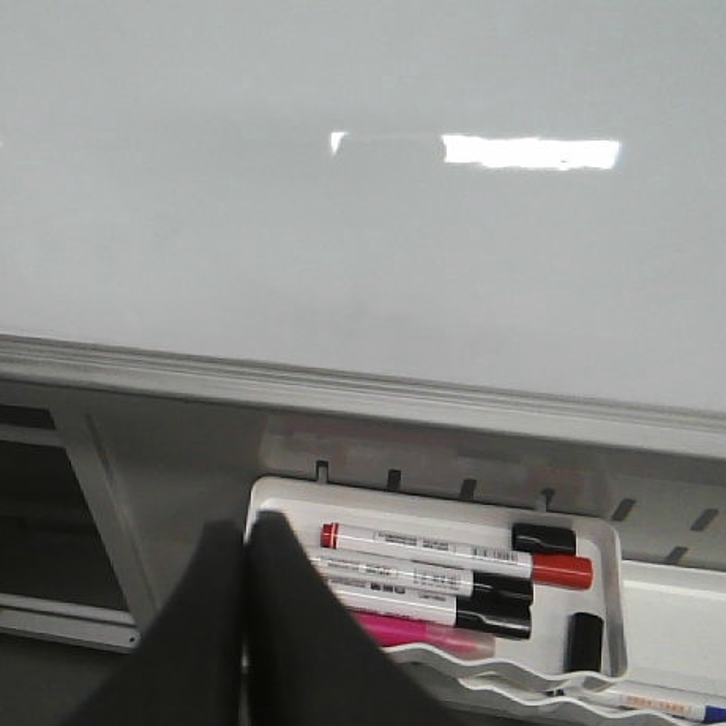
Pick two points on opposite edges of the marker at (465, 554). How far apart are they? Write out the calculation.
True size ≈ 14.4 cm
Endpoints: (321, 532), (592, 574)
Size in the image = √((592 − 321)² + (574 − 532)²) = 274 px
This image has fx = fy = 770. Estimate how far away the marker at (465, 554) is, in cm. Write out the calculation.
Depth = focal length × true size / size in the image = 770 × 14.4 / 274 = 40.5 cm
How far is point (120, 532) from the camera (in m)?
0.516
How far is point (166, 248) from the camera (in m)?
0.314
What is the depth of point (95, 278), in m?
0.324
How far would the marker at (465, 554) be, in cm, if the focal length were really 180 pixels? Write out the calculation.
Depth = focal length × true size / size in the image = 180 × 14.4 / 274 = 9.5 cm
